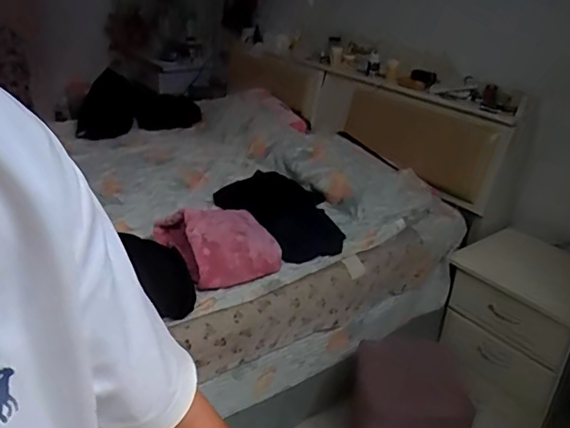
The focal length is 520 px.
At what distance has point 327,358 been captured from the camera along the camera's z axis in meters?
1.698

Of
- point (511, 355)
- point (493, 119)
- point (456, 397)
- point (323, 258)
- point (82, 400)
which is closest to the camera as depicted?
point (82, 400)

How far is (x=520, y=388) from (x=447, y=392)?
1.767ft

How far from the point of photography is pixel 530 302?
68.87 inches

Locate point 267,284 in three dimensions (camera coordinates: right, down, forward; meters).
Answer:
(-0.050, 0.200, 1.468)

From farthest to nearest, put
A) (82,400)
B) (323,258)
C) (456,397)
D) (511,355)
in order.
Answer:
1. (511,355)
2. (323,258)
3. (456,397)
4. (82,400)

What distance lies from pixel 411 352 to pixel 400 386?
0.108m

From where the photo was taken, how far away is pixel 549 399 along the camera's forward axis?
176.2 cm

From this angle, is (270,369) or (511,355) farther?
(511,355)

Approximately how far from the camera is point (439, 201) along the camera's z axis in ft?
6.727

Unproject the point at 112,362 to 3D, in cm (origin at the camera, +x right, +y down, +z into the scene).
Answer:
(-11.1, 9.5, 33.3)

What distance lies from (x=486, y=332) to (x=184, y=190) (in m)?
1.253

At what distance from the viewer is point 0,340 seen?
261 mm

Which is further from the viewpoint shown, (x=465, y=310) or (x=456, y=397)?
(x=465, y=310)

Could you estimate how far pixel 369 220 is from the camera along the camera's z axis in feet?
5.989

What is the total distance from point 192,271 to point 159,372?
106.6 centimetres

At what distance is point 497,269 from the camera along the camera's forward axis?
183.4cm

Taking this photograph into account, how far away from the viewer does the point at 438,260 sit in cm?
193.9

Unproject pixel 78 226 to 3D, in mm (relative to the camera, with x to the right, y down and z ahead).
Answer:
(-120, 7, 301)

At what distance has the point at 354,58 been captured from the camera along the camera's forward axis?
2.650 metres

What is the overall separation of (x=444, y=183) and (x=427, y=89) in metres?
0.456

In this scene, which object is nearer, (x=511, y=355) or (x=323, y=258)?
(x=323, y=258)

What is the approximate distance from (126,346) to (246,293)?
1091 mm
